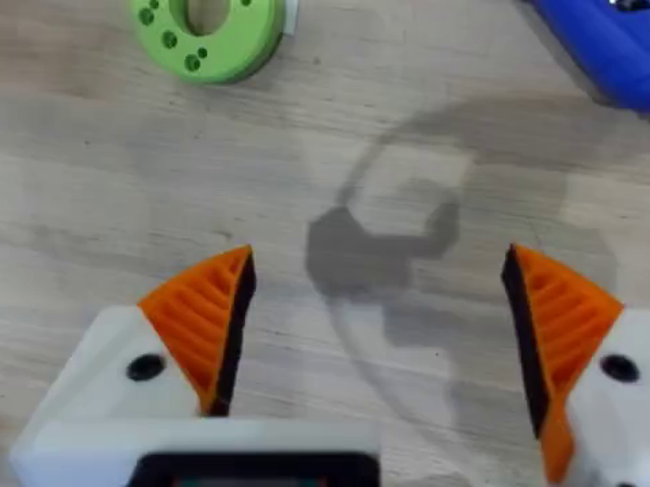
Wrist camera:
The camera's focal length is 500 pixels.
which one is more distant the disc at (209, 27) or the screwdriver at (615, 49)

I think the disc.

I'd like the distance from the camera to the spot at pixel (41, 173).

Looks like 36.0 cm.

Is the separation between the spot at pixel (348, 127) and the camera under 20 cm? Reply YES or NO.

NO

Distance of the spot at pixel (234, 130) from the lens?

Roughly 32.5 cm.

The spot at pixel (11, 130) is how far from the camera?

35.9 cm, roughly.

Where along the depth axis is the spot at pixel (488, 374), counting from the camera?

It's about 31.9 cm away.

